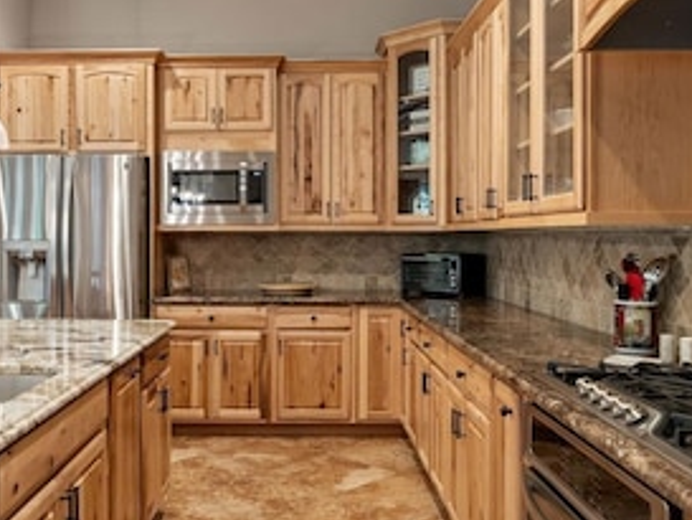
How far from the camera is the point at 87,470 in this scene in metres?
1.98

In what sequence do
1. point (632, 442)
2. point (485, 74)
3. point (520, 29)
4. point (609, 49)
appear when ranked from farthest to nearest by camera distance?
1. point (485, 74)
2. point (520, 29)
3. point (609, 49)
4. point (632, 442)

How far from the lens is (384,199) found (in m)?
4.69

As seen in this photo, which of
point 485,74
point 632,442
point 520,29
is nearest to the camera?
point 632,442

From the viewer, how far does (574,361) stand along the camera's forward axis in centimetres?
226

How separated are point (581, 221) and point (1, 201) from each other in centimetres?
340

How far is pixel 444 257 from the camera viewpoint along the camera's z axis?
454cm

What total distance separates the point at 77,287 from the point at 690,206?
3291 mm

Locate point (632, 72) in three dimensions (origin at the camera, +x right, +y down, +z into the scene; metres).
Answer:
(0.86, -0.57, 2.26)

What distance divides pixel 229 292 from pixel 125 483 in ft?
8.61

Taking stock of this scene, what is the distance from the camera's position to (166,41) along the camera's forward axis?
4.99 m

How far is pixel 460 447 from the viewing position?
2751mm

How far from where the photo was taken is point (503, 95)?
309 cm

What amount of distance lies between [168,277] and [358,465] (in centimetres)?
187

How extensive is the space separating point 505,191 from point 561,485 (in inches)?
63.9

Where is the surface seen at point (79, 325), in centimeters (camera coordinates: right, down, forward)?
(-114, 28, 299)

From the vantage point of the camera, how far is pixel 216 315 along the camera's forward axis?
4423 millimetres

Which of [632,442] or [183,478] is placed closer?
[632,442]

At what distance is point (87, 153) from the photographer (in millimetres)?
4370

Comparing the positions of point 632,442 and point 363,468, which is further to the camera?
point 363,468

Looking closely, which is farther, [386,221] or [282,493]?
[386,221]

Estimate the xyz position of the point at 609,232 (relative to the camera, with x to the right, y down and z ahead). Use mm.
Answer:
(1040, -113, 2954)

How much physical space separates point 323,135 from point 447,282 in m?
1.25
